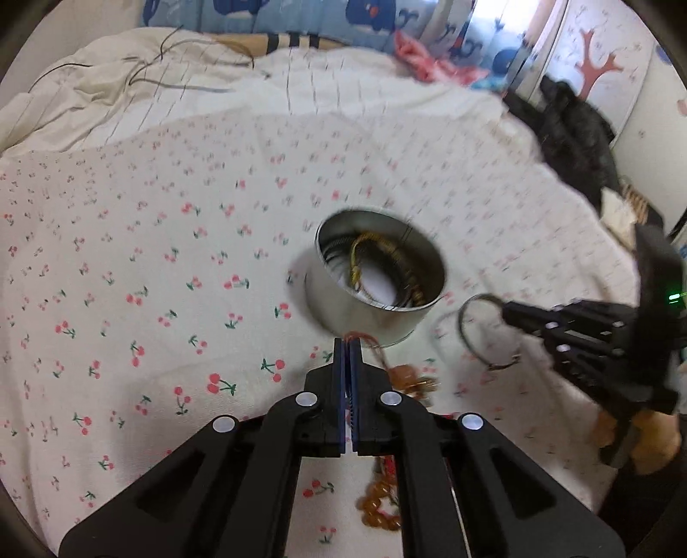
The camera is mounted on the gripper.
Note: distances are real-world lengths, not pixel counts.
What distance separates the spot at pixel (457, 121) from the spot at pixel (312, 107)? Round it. Roughly 0.36 m
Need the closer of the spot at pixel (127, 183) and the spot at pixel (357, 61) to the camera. The spot at pixel (127, 183)
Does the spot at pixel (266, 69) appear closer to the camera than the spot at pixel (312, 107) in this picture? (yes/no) No
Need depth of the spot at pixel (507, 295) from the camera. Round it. Roughly 0.23 m
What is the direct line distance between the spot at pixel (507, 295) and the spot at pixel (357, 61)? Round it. Roughly 0.85 m
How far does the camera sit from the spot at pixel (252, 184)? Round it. Roughly 0.26 m
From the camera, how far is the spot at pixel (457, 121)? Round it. Roughly 0.53 m
